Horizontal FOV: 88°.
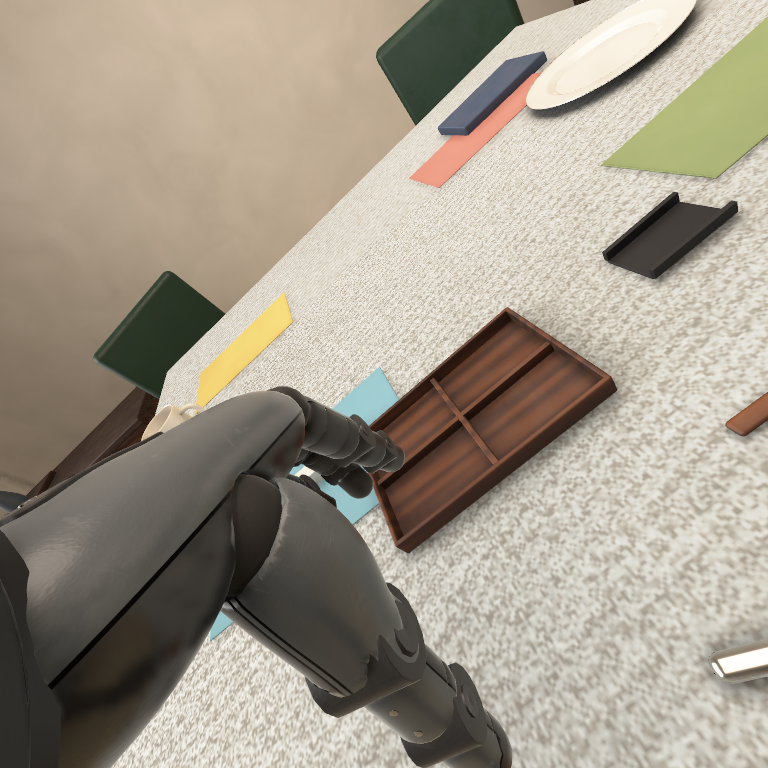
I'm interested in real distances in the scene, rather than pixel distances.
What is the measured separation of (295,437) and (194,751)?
19.08 inches

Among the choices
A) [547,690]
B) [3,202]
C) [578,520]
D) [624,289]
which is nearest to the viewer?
[547,690]

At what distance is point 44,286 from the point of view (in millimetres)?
2378

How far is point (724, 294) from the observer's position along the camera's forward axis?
1.089 ft

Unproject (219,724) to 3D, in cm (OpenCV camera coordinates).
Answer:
(-16.6, 34.3, 40.0)

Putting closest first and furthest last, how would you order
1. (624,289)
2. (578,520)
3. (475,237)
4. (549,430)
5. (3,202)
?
(578,520), (549,430), (624,289), (475,237), (3,202)

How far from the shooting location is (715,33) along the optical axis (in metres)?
0.542

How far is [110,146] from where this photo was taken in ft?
7.004

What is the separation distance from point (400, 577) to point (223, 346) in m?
0.935

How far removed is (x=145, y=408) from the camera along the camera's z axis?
6.215ft

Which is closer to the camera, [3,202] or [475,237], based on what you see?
[475,237]

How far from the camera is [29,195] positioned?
7.025 ft

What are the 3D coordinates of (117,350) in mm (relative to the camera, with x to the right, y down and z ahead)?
(-1086, -137, 1618)

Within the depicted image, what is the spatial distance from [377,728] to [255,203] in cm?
270.2

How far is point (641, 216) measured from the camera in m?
0.437

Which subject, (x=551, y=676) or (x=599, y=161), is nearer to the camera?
(x=551, y=676)

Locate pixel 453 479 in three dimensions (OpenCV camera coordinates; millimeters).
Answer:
(68, 93, 387)

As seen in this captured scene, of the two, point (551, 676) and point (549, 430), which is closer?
point (551, 676)

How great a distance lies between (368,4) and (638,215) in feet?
8.372

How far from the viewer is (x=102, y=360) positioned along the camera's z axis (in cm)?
158.7

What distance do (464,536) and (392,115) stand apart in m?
2.760

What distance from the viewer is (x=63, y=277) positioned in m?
2.383

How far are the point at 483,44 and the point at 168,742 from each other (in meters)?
2.004
